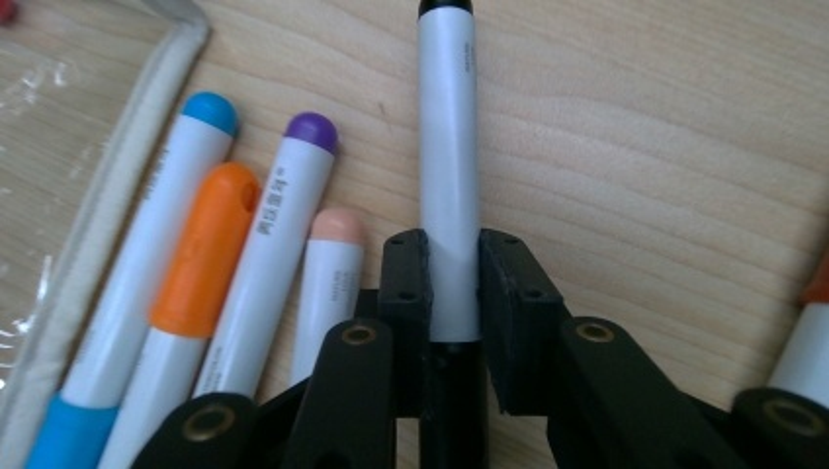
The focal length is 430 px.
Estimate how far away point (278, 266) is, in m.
0.109
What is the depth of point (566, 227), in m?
0.119
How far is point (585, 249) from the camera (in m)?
0.118
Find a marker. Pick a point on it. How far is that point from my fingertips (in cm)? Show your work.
Where the fingertips would meet: at (447, 259), depth ~ 11.2 cm
Marker: at (294, 186), depth ~ 11.1 cm
Forward = object depth - fingertip depth = 11.1 - 11.2 = -0.1 cm
Right of the fingertips ~ -4.0 cm
Down from the fingertips ~ -1.9 cm
Total distance = sqrt(forward**2 + right**2 + down**2) = sqrt((-0.1)**2 + (-4.0)**2 + (-1.9)**2) = 4.4 cm
